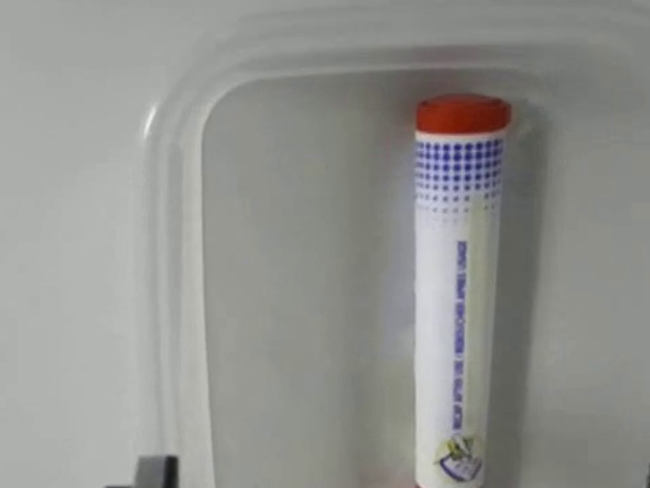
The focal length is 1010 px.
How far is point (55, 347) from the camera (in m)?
0.248
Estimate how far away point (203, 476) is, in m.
0.265
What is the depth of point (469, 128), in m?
0.224
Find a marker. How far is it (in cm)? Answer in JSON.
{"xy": [460, 121], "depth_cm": 22.4}
